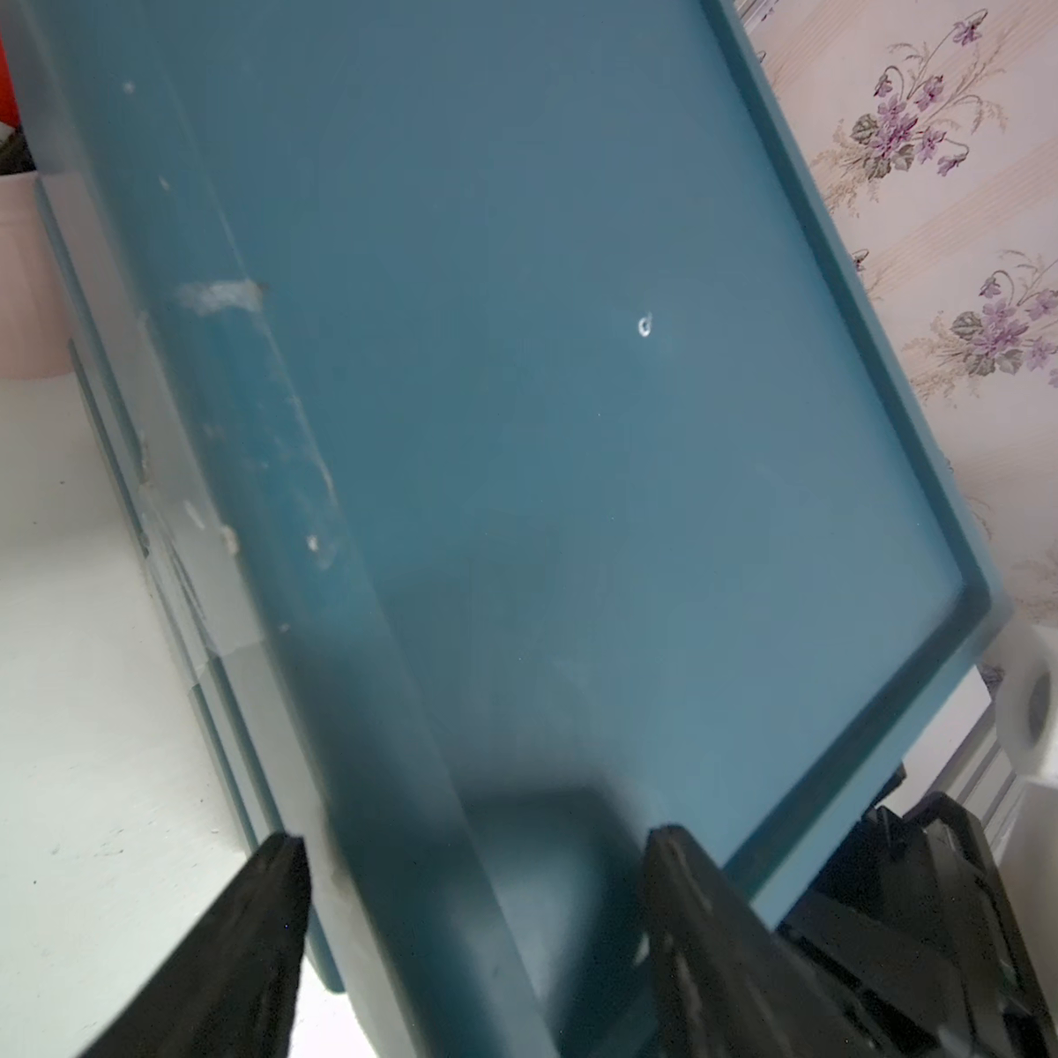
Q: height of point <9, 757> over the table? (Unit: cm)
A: 0.0
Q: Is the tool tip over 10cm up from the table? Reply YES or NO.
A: YES
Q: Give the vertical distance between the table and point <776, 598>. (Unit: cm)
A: 20.6
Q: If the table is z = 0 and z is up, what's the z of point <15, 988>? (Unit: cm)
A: 0.0
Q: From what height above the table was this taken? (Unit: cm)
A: 30.0
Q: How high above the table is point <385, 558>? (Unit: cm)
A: 21.2
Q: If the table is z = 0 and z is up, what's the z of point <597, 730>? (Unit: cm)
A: 20.8
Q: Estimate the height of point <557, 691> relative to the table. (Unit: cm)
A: 20.8
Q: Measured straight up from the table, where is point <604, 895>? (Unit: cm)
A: 20.6
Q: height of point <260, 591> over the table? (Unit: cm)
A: 21.7
